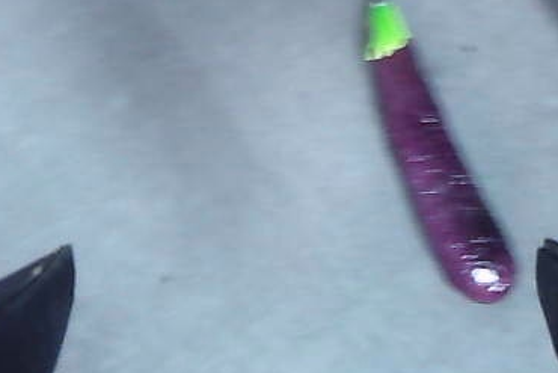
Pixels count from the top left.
The real-world length of the glossy dark-purple eggplant at (438,166) comes to approximately 17.8 centimeters.
The camera depth at the grey worktop at (116,68) is 40.9 centimeters.
From where the picture was taken, the glossy dark-purple eggplant at (438,166) is about 36.6 centimeters away.
Side to side, the width of the glossy dark-purple eggplant at (438,166) is about 3.2 centimeters.
